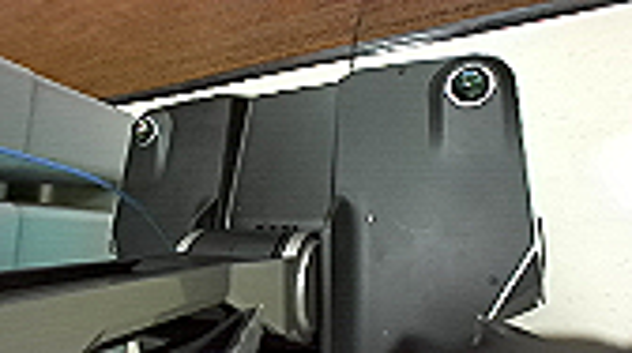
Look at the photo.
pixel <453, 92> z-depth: 16.6 in
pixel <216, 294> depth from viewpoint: 10.4 in
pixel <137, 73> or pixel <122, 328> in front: Pixel <122, 328>
